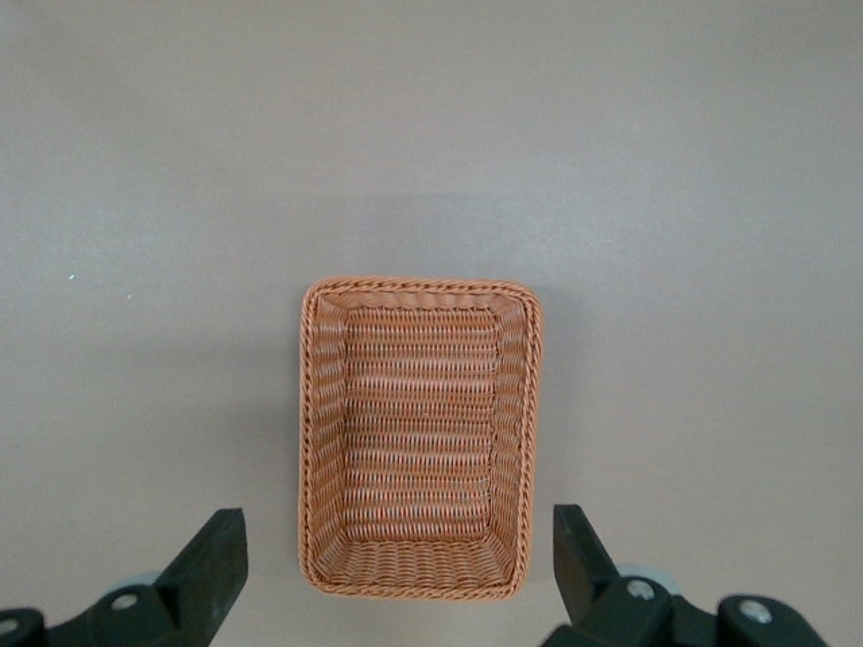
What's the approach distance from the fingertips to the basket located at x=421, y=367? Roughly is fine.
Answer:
42 cm
